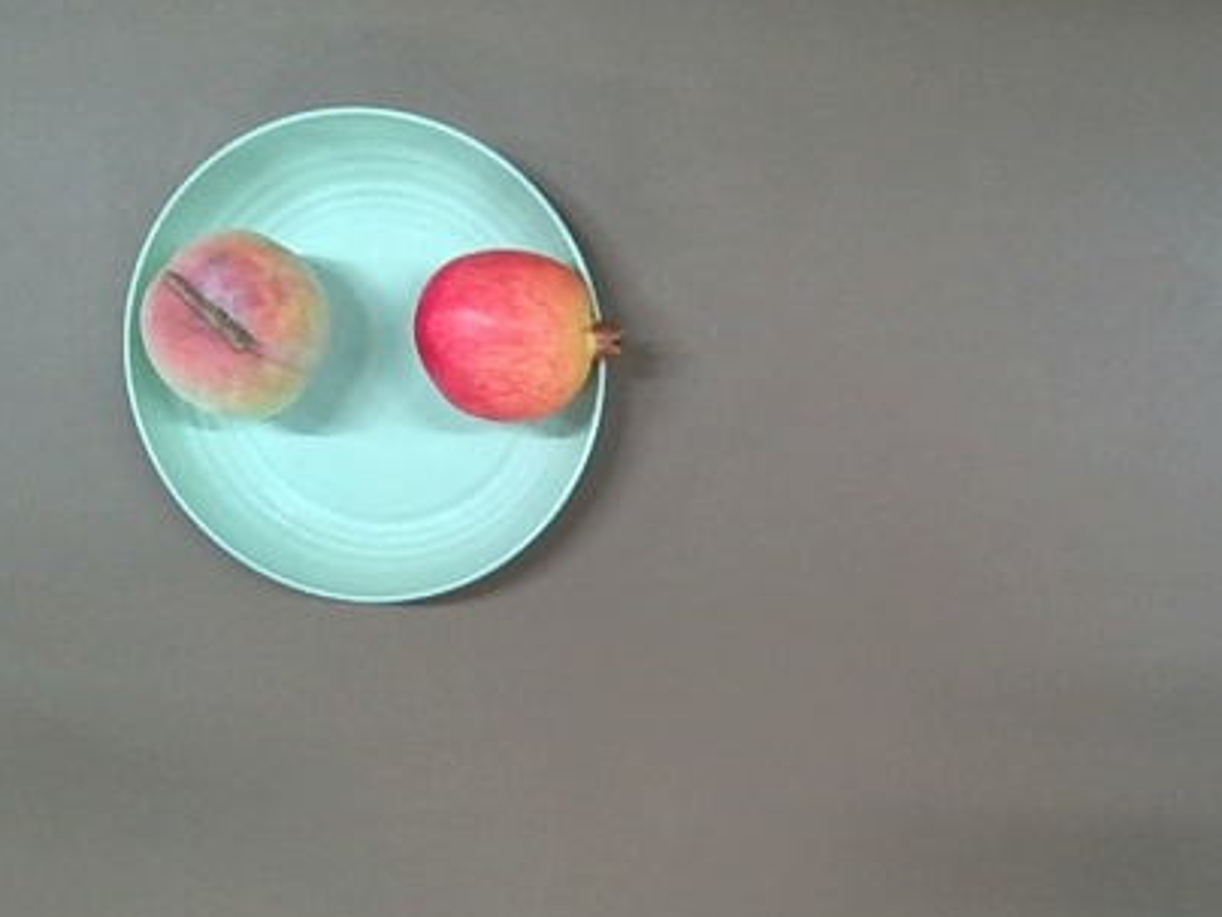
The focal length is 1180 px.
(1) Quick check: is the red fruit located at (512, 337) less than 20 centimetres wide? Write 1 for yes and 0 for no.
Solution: 1
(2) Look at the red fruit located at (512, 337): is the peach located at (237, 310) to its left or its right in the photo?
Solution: left
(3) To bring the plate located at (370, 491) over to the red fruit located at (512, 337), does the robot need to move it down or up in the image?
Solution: up
